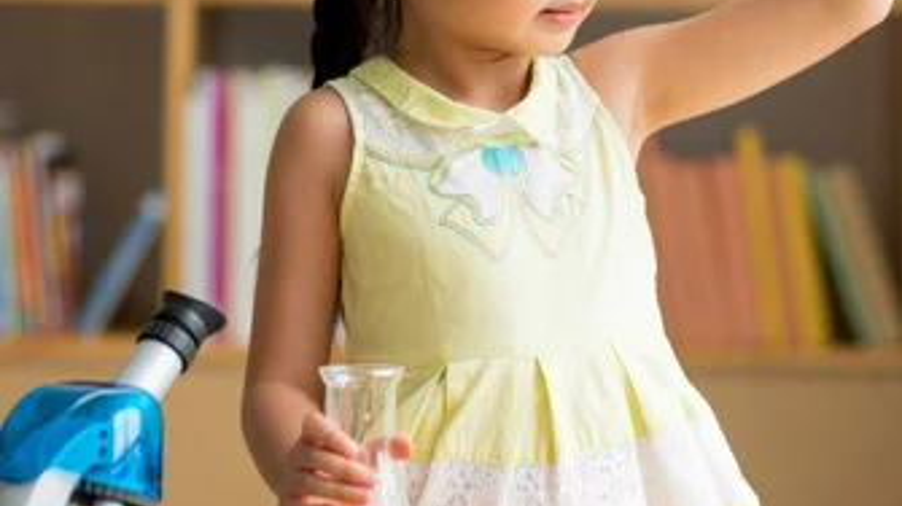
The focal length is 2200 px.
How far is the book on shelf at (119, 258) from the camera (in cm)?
296.9
